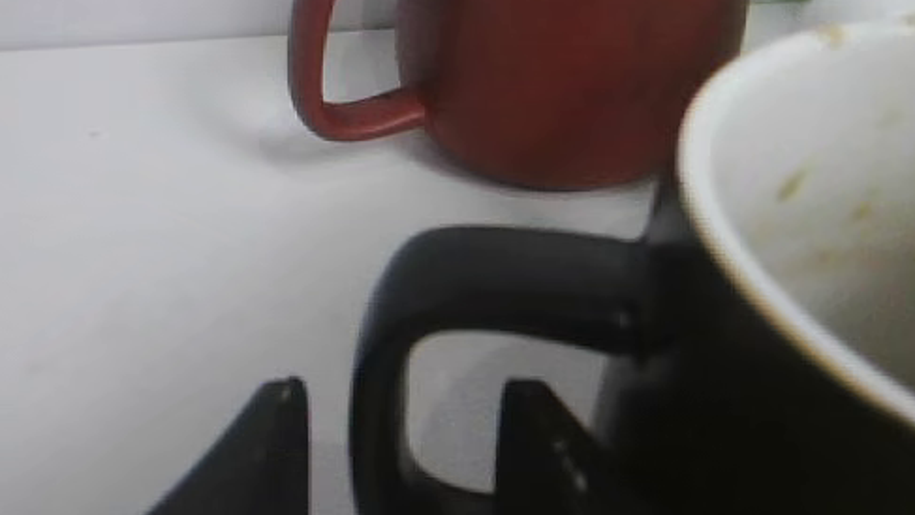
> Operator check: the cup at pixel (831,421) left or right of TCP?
Right for the cup at pixel (831,421).
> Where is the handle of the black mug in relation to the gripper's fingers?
Between the two fingers
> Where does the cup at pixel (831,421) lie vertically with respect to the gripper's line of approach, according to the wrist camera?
About 3.5 centimetres up.
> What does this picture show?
A gripper's two dark fingers reach around the handle of a black mug with a stained white inside, with a red mug behind it on a white surface.
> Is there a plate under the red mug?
No, the red mug sits directly on the white surface.
